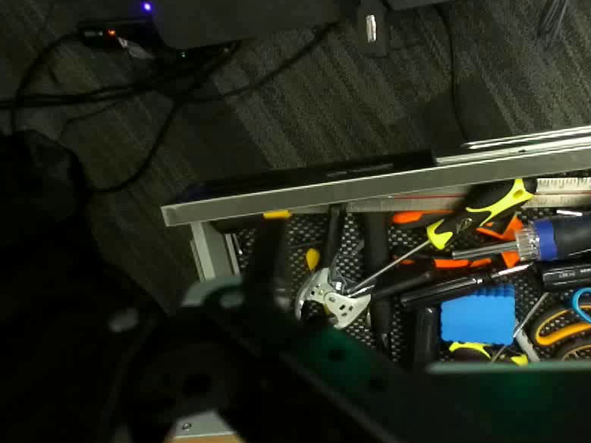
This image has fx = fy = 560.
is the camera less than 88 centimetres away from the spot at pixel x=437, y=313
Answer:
yep
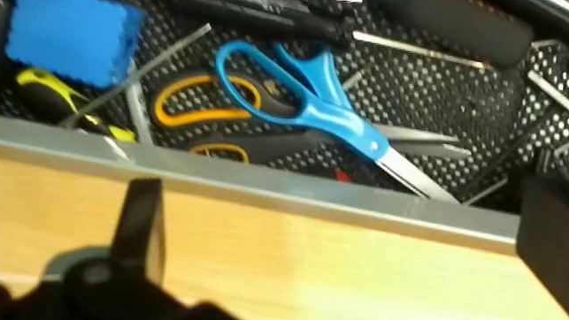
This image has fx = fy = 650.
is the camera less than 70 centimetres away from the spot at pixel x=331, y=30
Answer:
yep
